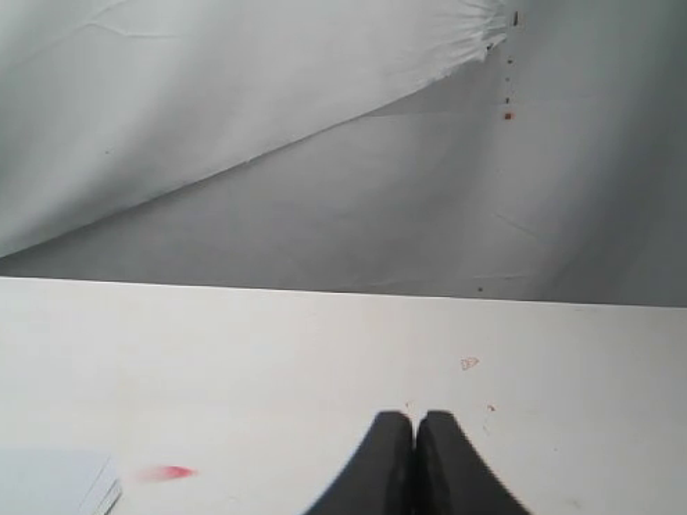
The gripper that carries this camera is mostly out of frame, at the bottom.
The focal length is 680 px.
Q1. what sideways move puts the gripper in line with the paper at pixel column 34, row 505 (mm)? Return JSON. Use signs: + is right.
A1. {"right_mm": -211}

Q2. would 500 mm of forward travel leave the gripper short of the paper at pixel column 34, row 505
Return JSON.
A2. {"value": false}

